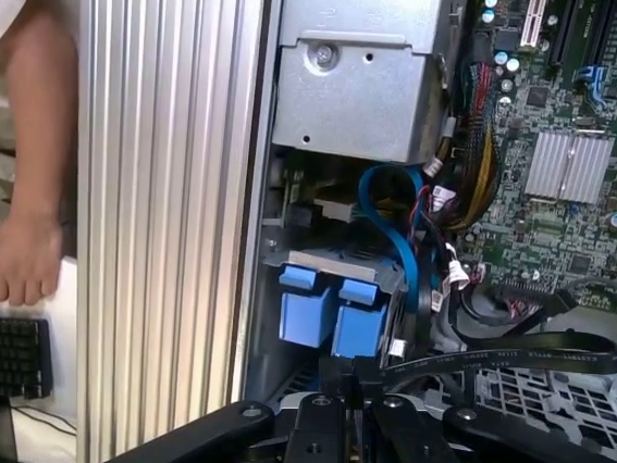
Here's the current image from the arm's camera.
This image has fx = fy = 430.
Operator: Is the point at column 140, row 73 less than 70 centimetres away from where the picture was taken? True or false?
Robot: true
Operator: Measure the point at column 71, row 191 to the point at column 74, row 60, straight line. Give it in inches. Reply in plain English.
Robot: The distance separating the point at column 71, row 191 and the point at column 74, row 60 is roughly 7.2 inches.
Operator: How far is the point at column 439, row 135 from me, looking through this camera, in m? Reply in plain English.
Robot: From where the picture was taken, the point at column 439, row 135 is about 0.309 metres away.
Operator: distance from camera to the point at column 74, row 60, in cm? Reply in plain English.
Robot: The range from the camera to the point at column 74, row 60 is 58.4 centimetres.
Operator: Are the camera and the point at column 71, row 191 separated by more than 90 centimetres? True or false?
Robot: false
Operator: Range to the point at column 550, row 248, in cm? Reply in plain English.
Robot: Looking through the camera, the point at column 550, row 248 is about 29.4 centimetres away.
